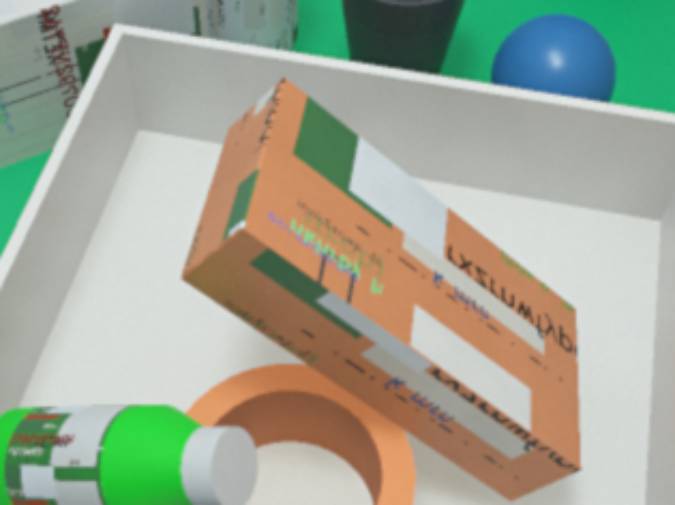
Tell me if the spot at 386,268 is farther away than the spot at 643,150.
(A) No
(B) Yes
(A) No
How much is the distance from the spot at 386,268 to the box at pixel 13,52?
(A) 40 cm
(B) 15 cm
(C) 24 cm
(C) 24 cm
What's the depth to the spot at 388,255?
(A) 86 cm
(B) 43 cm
(B) 43 cm
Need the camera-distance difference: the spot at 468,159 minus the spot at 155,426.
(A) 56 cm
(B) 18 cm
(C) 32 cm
(B) 18 cm
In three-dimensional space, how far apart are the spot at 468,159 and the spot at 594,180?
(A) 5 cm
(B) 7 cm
(B) 7 cm
